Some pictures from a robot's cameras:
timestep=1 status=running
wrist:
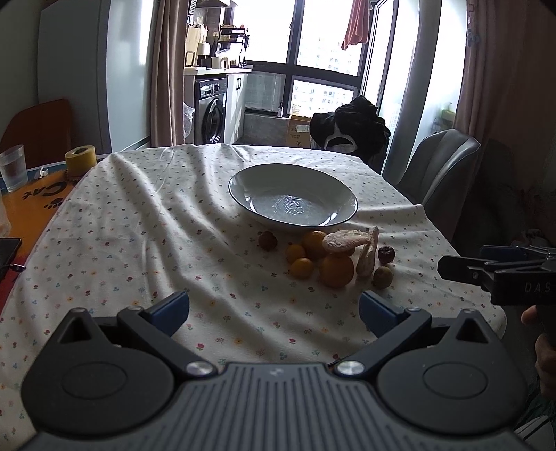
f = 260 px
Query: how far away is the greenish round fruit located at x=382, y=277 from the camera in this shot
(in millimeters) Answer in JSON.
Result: {"estimate_mm": 295}
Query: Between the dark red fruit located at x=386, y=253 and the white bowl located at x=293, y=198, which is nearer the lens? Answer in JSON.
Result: {"estimate": "dark red fruit"}
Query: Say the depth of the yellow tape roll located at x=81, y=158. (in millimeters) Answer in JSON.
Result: {"estimate_mm": 442}
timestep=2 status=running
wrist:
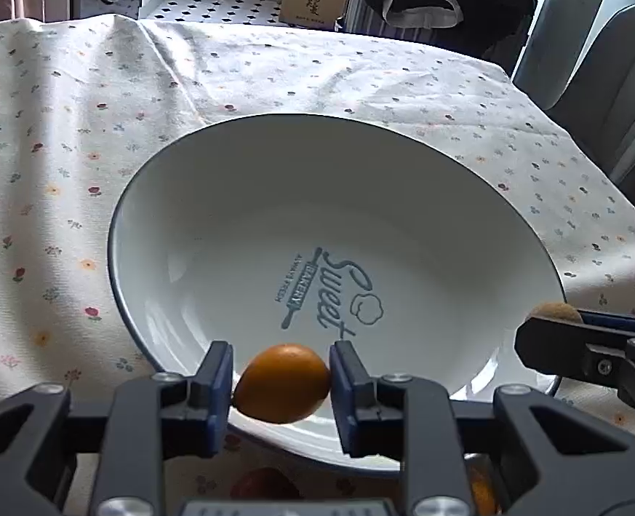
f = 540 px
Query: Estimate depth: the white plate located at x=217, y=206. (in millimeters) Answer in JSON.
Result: {"estimate_mm": 259}
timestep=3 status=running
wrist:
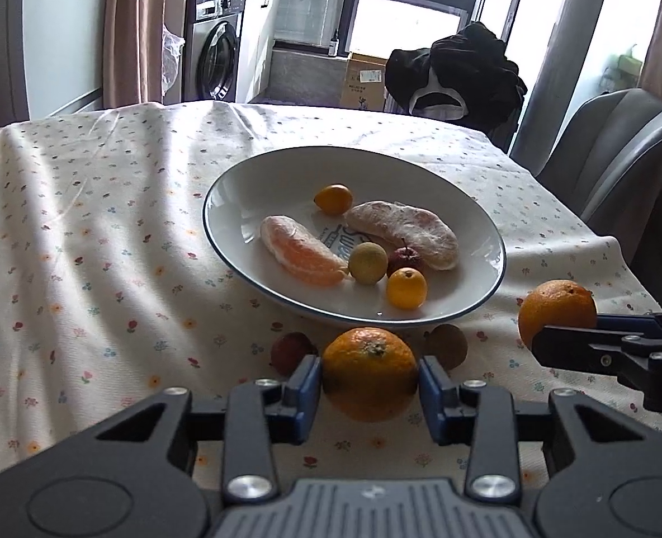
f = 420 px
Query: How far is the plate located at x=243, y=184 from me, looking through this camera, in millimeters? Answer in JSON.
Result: {"estimate_mm": 300}
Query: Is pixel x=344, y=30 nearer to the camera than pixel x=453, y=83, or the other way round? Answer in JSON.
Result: {"estimate": "pixel x=453, y=83"}
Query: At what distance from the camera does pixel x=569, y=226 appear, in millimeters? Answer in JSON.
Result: {"estimate_mm": 396}
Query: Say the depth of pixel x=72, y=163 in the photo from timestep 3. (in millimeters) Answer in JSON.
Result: {"estimate_mm": 351}
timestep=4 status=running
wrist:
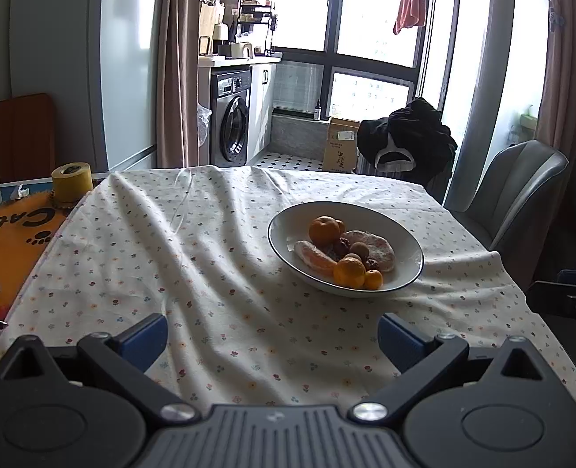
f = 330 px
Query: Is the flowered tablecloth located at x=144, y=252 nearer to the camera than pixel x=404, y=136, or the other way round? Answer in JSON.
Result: {"estimate": "flowered tablecloth located at x=144, y=252"}
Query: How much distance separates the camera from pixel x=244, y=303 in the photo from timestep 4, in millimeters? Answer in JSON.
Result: {"estimate_mm": 348}
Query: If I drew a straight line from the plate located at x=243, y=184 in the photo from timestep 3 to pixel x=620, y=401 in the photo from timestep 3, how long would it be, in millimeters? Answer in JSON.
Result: {"estimate_mm": 310}
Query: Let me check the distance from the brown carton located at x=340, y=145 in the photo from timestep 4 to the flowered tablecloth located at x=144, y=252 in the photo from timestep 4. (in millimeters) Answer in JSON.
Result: {"estimate_mm": 2376}
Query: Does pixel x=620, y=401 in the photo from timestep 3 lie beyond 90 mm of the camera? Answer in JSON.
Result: {"estimate": true}
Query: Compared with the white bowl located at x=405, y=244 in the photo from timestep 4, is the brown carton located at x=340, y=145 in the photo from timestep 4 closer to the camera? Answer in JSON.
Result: {"estimate": false}
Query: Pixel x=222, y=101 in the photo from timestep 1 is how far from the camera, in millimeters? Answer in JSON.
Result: {"estimate_mm": 2007}
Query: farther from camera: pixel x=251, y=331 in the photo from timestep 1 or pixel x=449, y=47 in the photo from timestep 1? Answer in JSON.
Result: {"estimate": "pixel x=449, y=47 in the photo from timestep 1"}
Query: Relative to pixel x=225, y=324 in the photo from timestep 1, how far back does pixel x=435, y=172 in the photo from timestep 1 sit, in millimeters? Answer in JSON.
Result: {"estimate_mm": 841}
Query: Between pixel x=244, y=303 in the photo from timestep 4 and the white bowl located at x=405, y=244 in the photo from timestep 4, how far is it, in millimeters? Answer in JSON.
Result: {"estimate_mm": 239}
